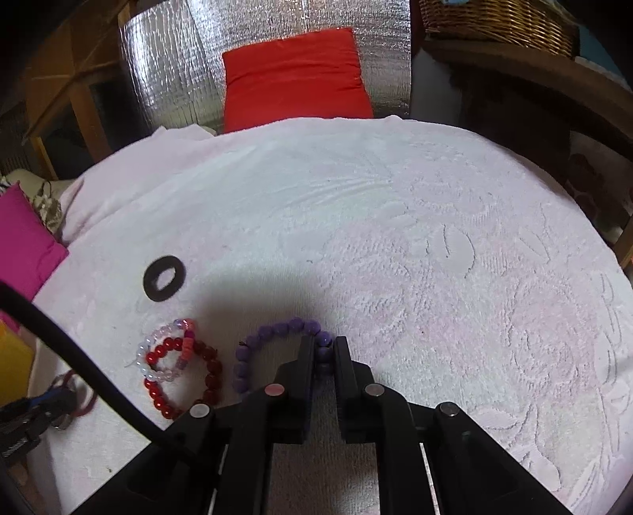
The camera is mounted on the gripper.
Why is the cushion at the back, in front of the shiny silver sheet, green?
The cushion in front of the shiny silver sheet is actually red, not green.
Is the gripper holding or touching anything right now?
Its jaw tips appear to be at a purple beaded bracelet, which they seem to be touching or gripping.
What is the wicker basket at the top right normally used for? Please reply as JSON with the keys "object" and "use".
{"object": "wicker basket", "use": "storing or carrying things"}
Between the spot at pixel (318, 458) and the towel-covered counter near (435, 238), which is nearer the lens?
The spot at pixel (318, 458).
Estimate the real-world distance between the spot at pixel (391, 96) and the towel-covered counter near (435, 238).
77.6 cm.
